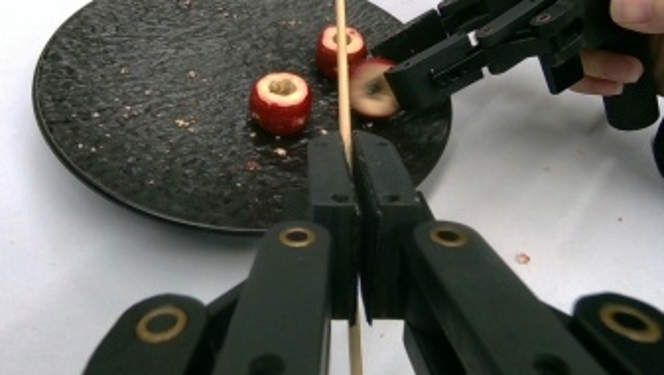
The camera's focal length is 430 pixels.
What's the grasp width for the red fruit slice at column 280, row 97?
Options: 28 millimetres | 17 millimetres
28 millimetres
